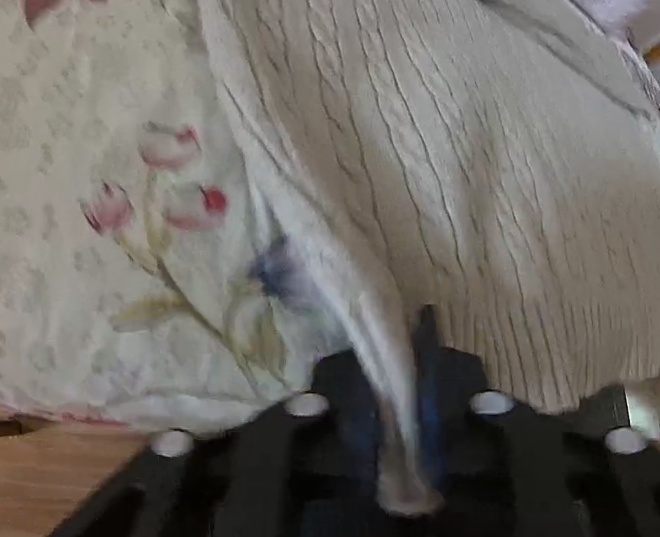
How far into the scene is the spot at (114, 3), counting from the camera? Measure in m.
0.115m
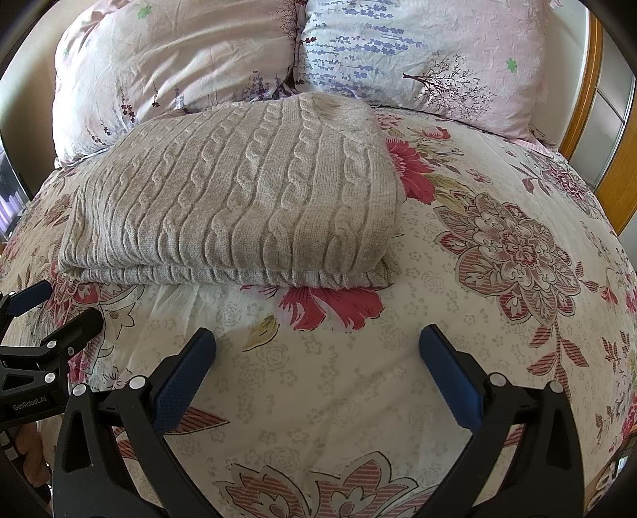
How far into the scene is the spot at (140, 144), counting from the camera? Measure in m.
0.140m
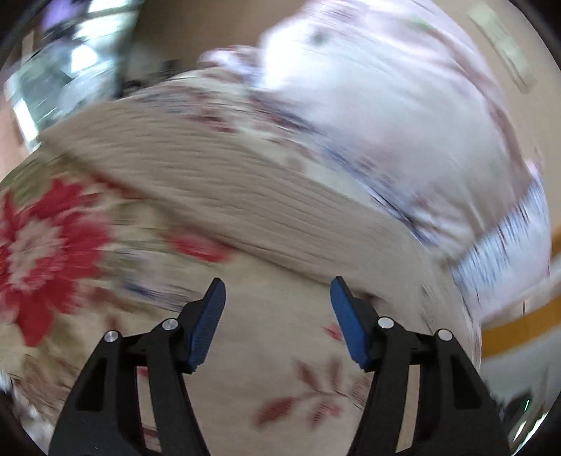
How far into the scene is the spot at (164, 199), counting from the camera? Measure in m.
0.142m
